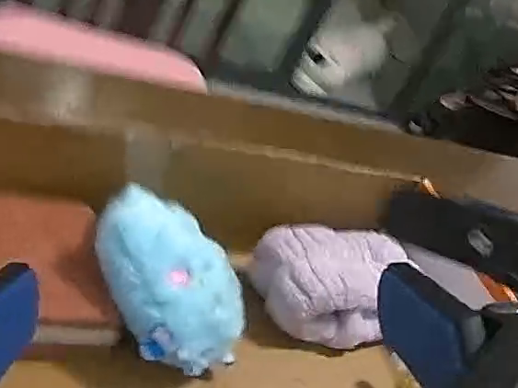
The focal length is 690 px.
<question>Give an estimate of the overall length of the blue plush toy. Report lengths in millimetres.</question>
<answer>85</answer>
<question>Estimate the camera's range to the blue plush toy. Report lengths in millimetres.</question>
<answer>276</answer>
